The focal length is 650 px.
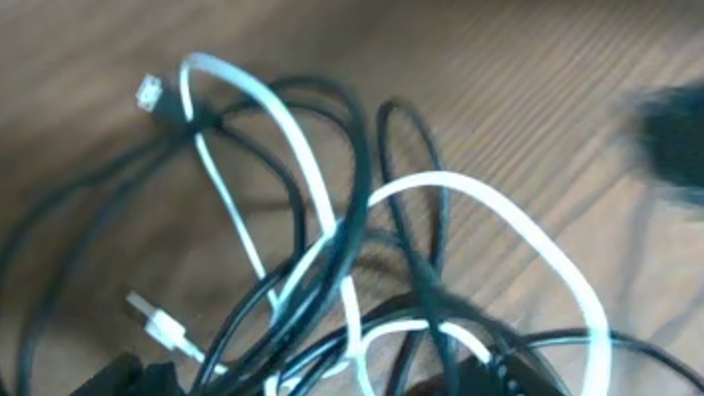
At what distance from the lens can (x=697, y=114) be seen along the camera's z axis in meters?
0.101

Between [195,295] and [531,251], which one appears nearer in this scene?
[195,295]

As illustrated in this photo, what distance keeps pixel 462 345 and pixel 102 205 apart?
0.537 feet

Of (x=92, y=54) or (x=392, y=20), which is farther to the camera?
(x=392, y=20)

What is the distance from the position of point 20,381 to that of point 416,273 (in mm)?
165

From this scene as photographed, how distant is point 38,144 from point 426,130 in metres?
0.174

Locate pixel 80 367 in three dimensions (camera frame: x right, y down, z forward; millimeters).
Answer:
(-107, 66, 251)

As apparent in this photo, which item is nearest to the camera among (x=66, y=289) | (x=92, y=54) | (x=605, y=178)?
(x=66, y=289)

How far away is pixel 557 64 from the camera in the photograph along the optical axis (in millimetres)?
331

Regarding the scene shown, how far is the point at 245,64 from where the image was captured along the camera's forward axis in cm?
29.9

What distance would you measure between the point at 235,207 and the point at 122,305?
61 mm

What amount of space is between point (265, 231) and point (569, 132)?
15.7 cm

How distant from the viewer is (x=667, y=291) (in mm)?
307

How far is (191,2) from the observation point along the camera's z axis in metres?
0.303

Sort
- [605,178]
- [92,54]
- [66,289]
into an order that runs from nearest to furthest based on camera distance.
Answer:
[66,289] < [92,54] < [605,178]

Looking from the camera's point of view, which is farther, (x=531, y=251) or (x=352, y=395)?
(x=531, y=251)

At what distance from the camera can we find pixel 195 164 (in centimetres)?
28.2

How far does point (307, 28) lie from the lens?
1.019ft

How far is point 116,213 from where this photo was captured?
0.269 m

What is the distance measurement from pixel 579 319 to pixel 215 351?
6.30 inches

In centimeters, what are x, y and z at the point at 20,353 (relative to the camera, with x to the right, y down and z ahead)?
(-12.9, 6.0, 24.8)

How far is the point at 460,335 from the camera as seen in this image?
0.915 feet

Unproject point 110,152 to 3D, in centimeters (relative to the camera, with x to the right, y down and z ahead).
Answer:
(-10.5, -2.0, 27.6)
